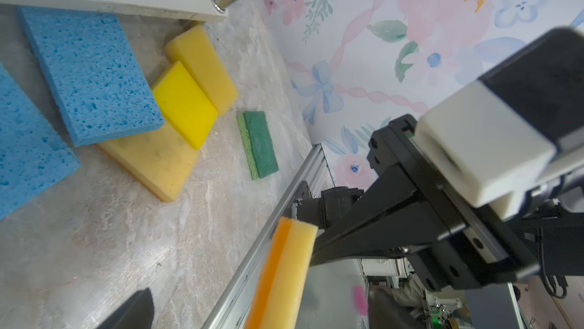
distance left right from fingers to the bright yellow sponge seen at (187, 109)?
(A) right by 8.7 centimeters (B) left by 8.7 centimeters
(B) left by 8.7 centimeters
does the green sponge seen at (262, 161) fall within 20 centimeters of gripper tips
(A) No (B) Yes
(A) No
Say whether the arm needs to shift left or right to align with the pale yellow sponge seen at (190, 49).
(A) left (B) right
(A) left
